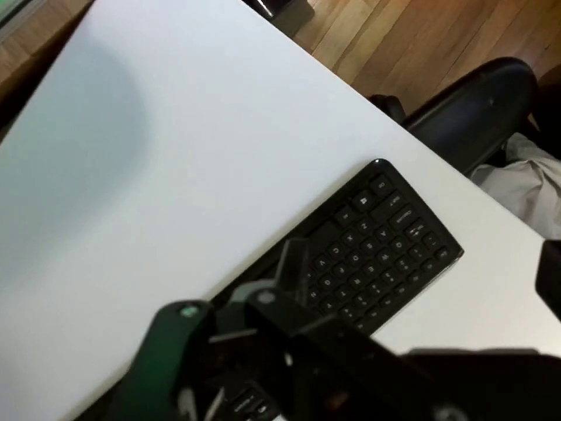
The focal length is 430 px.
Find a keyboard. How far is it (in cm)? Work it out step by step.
Pixel: (381, 244)
Edges: (296, 227), (381, 324)
Apparent size = √((381 - 296)² + (324 - 227)²) = 129 px
Real size ≈ 13.6 cm
Depth = focal length · real size / apparent size = 430 · 13.6 / 129 = 45.3 cm
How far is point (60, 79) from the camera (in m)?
0.393
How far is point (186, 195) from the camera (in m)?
0.423
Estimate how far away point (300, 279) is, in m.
0.130
